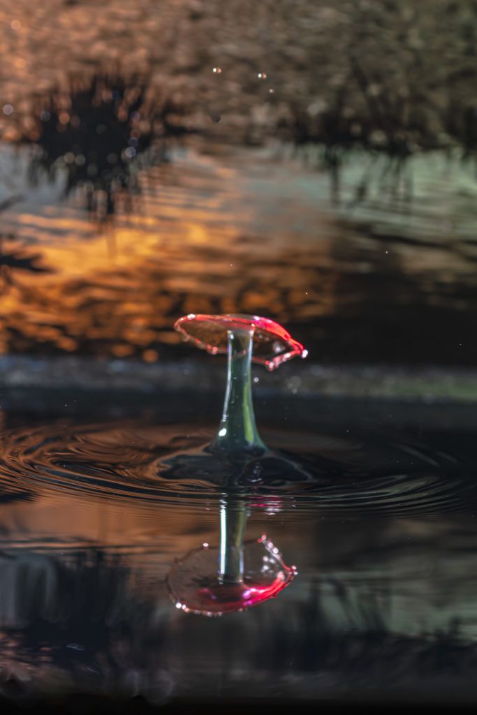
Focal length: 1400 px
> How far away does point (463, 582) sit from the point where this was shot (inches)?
About 10in
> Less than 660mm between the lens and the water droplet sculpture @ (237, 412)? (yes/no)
Yes
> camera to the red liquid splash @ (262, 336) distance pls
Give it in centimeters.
About 32cm
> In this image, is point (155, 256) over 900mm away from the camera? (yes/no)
No
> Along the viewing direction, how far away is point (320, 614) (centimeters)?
About 24cm
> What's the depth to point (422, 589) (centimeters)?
About 25cm
